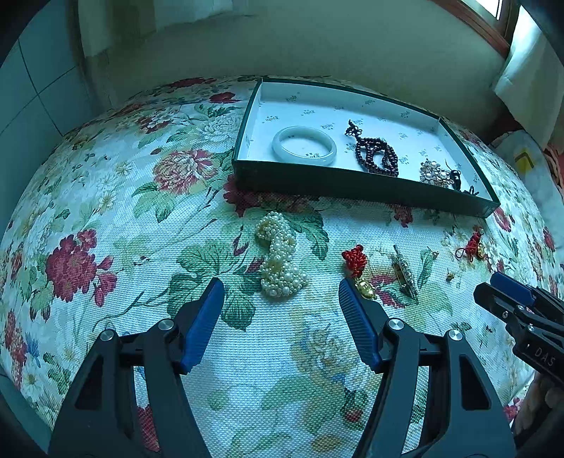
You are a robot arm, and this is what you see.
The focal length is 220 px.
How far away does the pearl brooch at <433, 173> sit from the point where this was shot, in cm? 21.1
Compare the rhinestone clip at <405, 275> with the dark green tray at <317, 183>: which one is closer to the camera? rhinestone clip
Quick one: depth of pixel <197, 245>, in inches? 6.1
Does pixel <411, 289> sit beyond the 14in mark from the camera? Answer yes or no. no
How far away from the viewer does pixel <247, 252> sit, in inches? 6.2
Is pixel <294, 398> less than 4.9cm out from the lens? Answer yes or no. no
